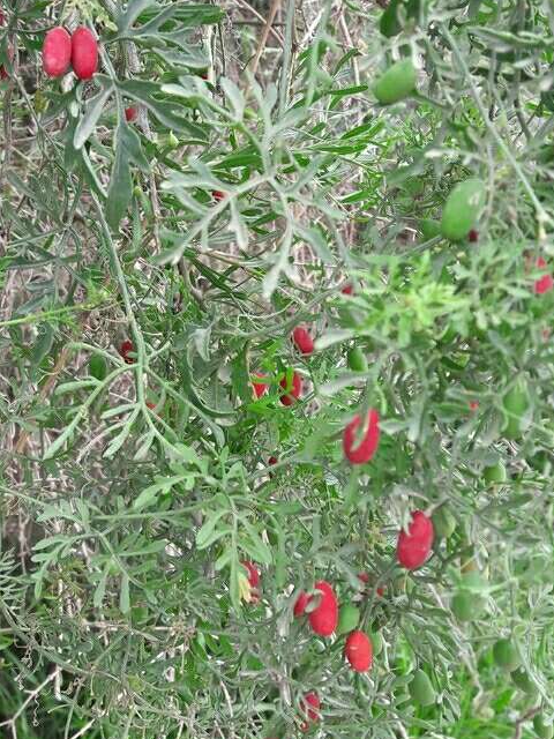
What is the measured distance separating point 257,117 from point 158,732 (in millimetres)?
658

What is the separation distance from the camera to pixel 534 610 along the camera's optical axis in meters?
0.88

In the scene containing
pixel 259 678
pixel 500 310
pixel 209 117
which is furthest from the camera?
pixel 259 678

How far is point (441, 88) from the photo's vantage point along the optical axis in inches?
28.9

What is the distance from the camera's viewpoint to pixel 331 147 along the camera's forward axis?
2.74 feet

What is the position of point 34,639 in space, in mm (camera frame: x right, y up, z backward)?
(-244, -270, -1111)

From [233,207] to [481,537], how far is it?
31 centimetres

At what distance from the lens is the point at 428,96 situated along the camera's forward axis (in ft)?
2.46

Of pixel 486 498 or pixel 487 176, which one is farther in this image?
pixel 486 498

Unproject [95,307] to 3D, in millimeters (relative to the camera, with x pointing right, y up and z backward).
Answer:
(-160, 54, -963)

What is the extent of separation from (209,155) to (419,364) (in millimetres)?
321

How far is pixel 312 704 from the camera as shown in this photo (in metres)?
0.99

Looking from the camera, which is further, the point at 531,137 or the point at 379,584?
the point at 379,584

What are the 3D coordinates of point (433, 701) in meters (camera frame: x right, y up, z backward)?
(0.13, -0.28, -0.95)

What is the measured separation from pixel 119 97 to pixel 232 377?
0.27m

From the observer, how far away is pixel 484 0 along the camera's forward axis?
773 millimetres

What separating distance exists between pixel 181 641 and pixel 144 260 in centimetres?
36

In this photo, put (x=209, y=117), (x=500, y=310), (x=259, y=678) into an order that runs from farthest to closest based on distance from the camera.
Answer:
1. (x=259, y=678)
2. (x=209, y=117)
3. (x=500, y=310)

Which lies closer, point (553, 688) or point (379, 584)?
point (379, 584)

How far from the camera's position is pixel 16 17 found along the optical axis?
0.90 m

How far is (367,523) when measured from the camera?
866mm

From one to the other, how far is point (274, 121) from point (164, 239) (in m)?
0.17

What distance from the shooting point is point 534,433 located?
756 millimetres
